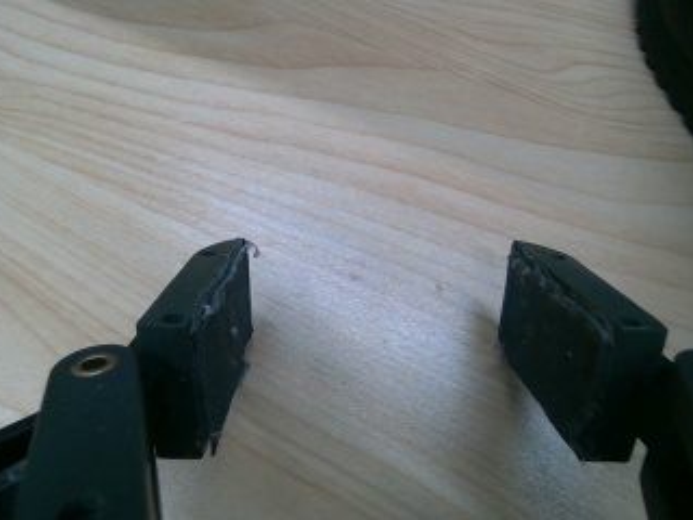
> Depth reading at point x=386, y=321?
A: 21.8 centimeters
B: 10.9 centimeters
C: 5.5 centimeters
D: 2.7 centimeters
B
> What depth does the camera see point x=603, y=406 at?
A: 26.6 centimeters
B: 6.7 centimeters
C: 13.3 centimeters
B
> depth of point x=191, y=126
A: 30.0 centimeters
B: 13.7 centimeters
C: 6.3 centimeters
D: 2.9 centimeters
B
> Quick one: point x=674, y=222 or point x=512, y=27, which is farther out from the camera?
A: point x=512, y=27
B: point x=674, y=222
A
